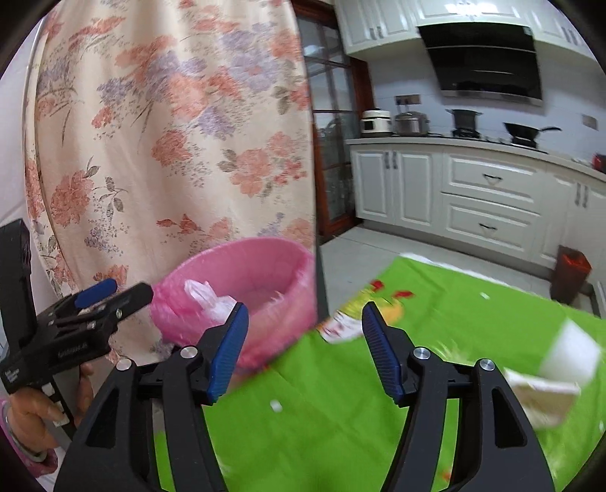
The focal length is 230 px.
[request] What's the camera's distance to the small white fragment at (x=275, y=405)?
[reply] 20.1 cm
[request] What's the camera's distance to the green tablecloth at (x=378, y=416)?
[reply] 17.0 cm
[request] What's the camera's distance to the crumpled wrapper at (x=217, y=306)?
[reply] 35.4 cm
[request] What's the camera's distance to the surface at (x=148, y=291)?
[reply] 15.1 cm
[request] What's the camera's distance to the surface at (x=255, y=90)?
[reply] 44.1 cm
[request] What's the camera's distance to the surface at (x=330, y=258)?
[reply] 169.7 cm
